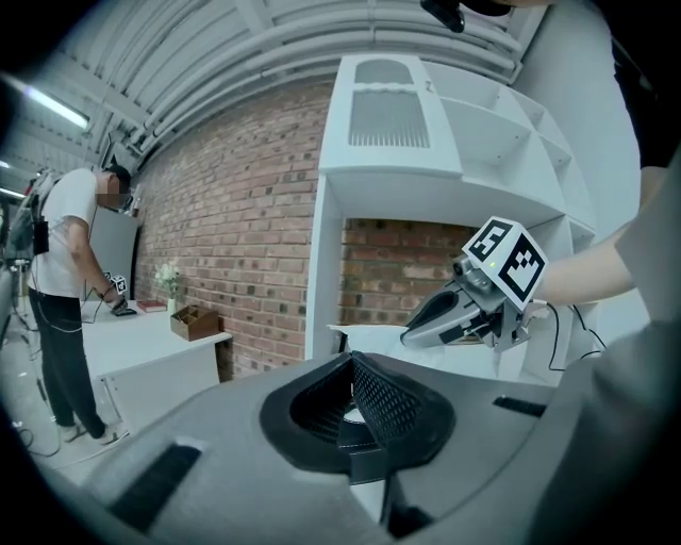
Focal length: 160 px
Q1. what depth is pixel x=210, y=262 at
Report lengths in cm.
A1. Depth: 69.7 centimetres.

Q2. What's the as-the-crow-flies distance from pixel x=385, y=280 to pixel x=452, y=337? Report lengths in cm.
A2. Approximately 41.7 centimetres.

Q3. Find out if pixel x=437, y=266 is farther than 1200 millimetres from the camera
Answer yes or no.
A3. No

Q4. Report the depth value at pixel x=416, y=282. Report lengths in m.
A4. The depth is 0.554 metres.

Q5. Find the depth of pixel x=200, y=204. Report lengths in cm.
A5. It's roughly 74.3 centimetres from the lens.

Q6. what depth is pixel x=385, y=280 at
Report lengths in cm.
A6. Estimated at 57.0 centimetres.

